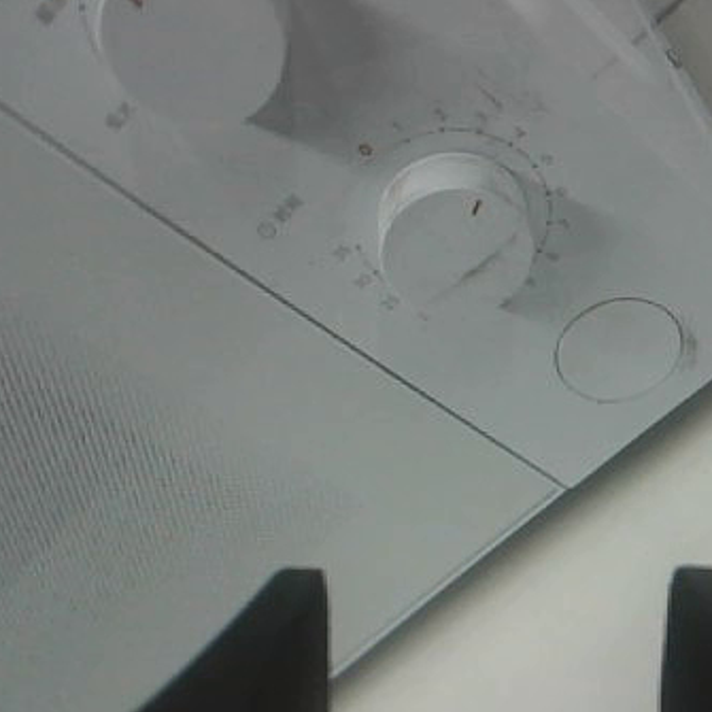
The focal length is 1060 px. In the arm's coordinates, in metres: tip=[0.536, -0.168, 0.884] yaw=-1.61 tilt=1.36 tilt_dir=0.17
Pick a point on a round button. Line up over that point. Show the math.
Round button: pixel (621, 347)
Spot straight below the gripper: right of the image
Gap right in the image ~ -0.024 m
Gap up in the image ~ 0.155 m
Image right, in the arm's axes = (cos(yaw), sin(yaw)) = (cos(-1.61), sin(-1.61)) = (-0.039, -0.999)
Image up, in the arm's axes = (-sin(yaw), cos(yaw)) = (0.999, -0.039)
Move = gap right * image right + gap up * image up = -0.024 * (-0.039, -0.999) + 0.155 * (0.999, -0.039) = (0.156, 0.018) m
Target = tip + move = (0.536, -0.168) + (0.156, 0.018) = (0.692, -0.150) m
Distance to move = sqrt(0.156**2 + 0.018**2) = 0.157 m
Lined up before moving (within 0.02 m)? 0.157 >= 0.02, so no
